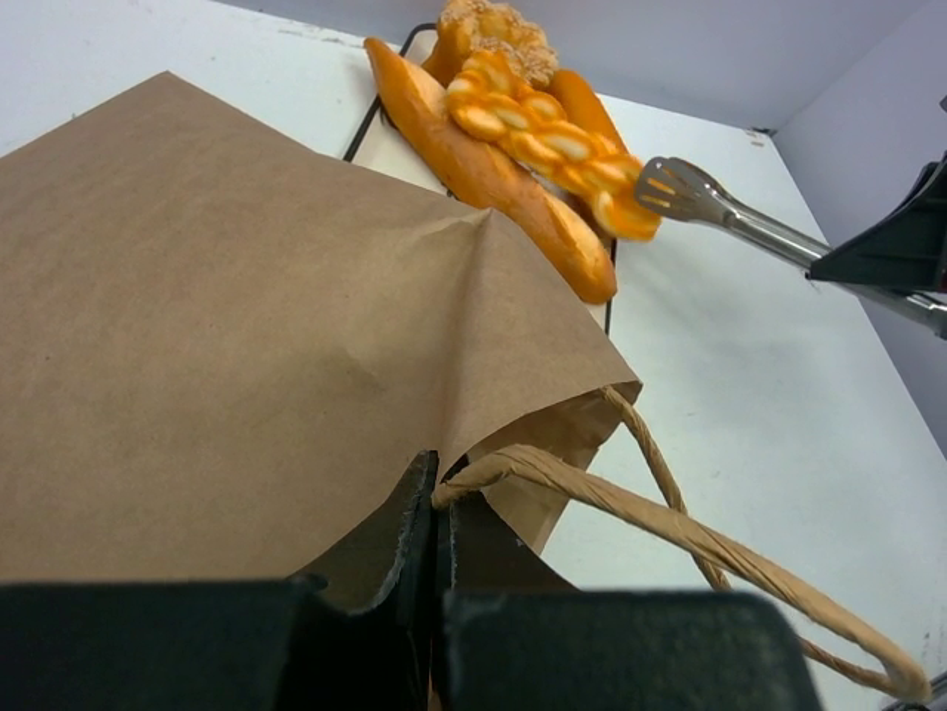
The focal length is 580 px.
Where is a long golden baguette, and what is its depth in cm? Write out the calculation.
Location: (478, 174)
Opposite edges: (373, 69), (612, 295)
Apparent size = sqrt((612 - 373)**2 + (295 - 69)**2) = 329 px
Actual size ~ 29.4 cm
Depth = focal length * actual size / apparent size = 580 * 29.4 / 329 = 51.8 cm
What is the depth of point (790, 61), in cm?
78.4
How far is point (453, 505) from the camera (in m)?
0.102
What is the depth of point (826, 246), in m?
0.457
